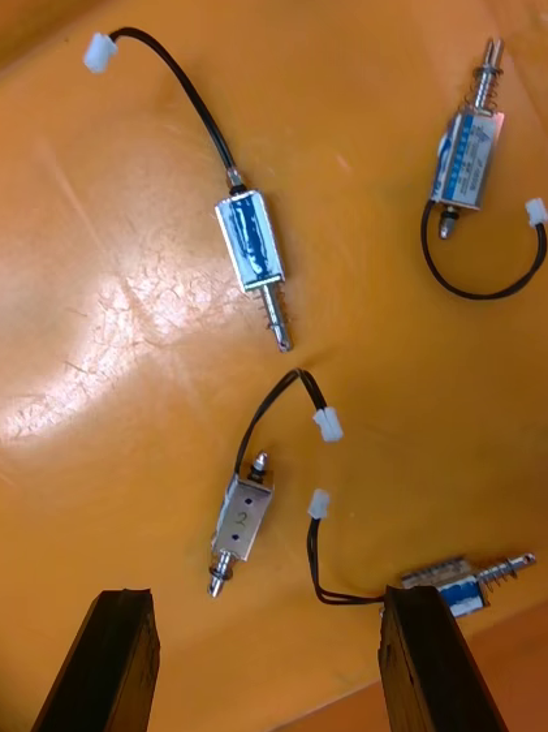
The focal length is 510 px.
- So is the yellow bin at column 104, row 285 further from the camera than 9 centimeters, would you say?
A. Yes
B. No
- A
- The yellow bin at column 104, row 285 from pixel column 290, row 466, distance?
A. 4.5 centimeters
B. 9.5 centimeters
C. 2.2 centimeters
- B
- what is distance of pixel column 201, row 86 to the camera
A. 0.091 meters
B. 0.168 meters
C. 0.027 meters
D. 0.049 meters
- B
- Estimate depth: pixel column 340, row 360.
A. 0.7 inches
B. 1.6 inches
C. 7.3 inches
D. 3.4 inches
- C
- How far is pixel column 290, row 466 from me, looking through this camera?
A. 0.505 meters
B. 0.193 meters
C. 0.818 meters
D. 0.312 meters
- B
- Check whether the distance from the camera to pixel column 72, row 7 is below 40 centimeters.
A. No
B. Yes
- B
